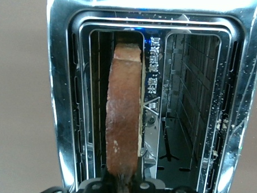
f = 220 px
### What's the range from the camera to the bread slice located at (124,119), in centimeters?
Roughly 11.9 centimeters.

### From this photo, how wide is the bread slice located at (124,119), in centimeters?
I'd estimate 1.9 centimeters.

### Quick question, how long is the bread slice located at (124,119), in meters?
around 0.088 meters

